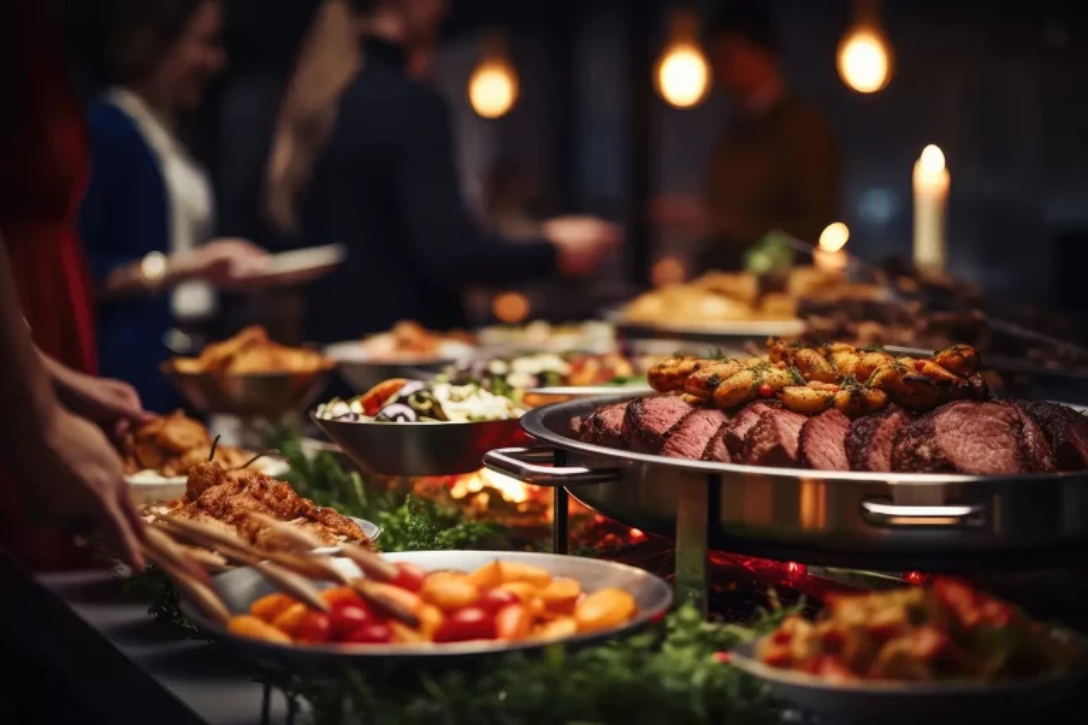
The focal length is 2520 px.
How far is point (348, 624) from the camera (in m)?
2.079
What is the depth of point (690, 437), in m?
2.256
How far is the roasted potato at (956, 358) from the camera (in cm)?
227.9
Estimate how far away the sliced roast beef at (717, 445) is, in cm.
222.1
